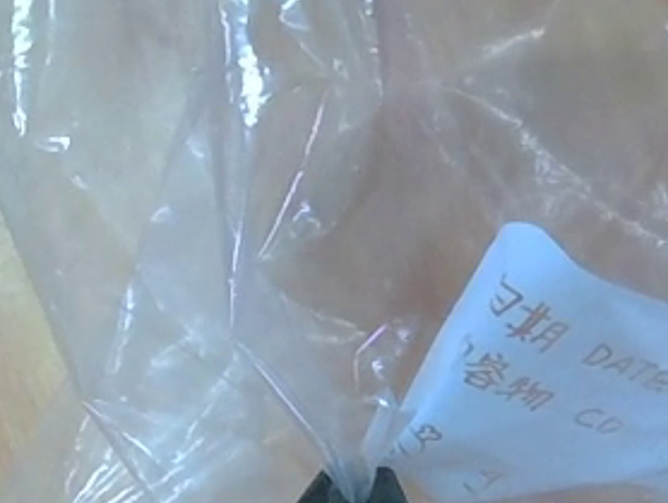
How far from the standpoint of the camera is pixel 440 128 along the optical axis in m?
0.26

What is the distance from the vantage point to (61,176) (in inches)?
10.35

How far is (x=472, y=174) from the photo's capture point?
0.837ft

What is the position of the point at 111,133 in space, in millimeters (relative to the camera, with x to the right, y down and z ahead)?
(-60, -31, 265)

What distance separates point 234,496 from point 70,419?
0.05m

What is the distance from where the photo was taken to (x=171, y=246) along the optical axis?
255mm

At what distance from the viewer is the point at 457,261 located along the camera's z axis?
9.78 inches

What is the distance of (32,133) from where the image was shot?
0.27 m

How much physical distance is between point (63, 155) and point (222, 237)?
0.05 metres

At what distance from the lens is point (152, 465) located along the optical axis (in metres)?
0.24

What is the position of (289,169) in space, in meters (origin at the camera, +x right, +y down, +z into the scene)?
(-0.011, -0.021, 0.257)

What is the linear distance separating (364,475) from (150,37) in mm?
174

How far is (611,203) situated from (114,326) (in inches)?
5.37

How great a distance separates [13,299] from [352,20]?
0.390 ft

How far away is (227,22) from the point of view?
26.9cm

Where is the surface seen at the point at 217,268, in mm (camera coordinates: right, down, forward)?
(-30, 5, 252)

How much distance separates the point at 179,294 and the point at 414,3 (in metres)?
0.10

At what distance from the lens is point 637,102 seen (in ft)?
0.82
